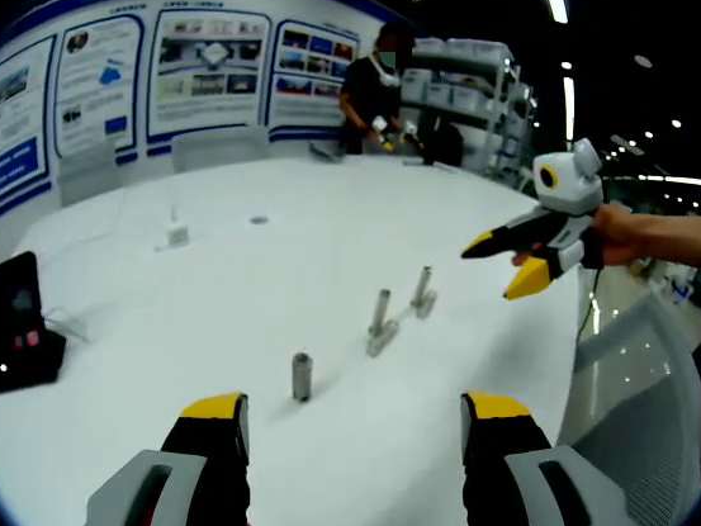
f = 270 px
Checking the surface at (295, 213) against the surface at (572, 316), the farther from the camera turns out to be the surface at (295, 213).
Of the surface at (161, 313) and the surface at (274, 454), nearest the camera position is the surface at (274, 454).
In camera coordinates, the surface at (355, 112) has a depth of 136.0 centimeters.
